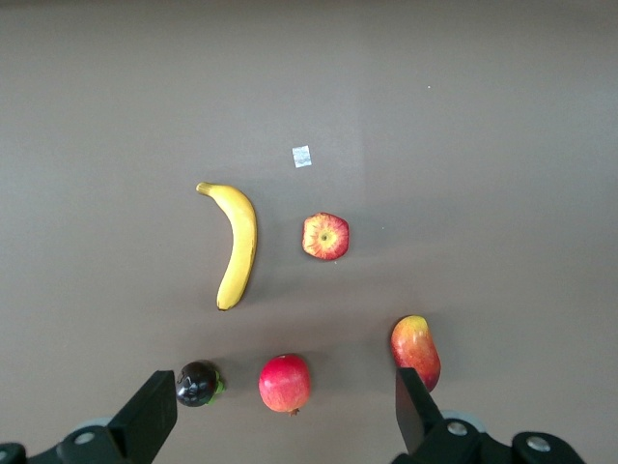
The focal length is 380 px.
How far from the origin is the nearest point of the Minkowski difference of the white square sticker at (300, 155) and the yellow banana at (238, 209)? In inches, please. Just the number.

3.4

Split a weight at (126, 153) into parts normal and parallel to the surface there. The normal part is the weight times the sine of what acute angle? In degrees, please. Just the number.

90

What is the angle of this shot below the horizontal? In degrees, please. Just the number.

86

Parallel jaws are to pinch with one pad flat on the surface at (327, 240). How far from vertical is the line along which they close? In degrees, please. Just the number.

3

